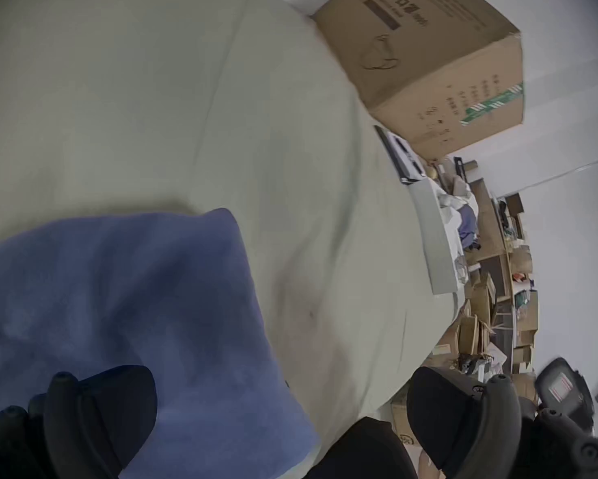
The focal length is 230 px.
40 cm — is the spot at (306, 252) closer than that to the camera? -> Yep
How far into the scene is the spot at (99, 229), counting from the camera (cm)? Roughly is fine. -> Approx. 10 cm
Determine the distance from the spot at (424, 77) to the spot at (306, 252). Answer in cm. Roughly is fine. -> Approx. 53 cm
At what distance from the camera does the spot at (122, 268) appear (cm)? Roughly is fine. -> Approx. 10 cm
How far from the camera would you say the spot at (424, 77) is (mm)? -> Approx. 416 mm
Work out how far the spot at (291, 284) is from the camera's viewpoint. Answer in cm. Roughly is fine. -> Approx. 22 cm
